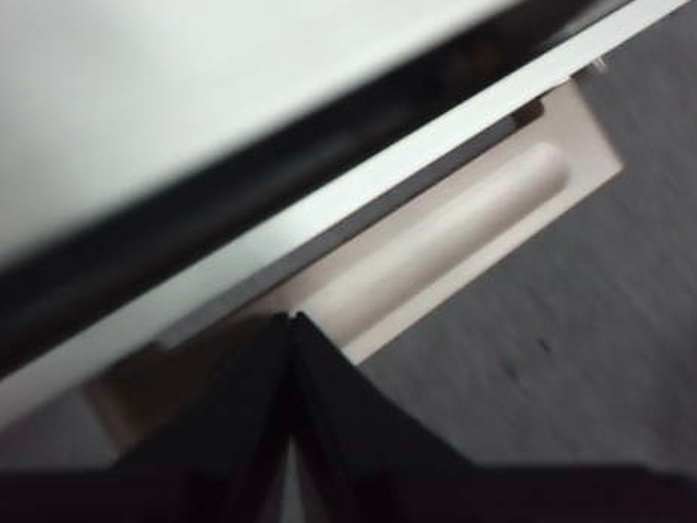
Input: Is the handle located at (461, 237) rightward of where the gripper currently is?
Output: yes
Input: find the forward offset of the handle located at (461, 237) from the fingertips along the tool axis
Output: about 2.8 cm
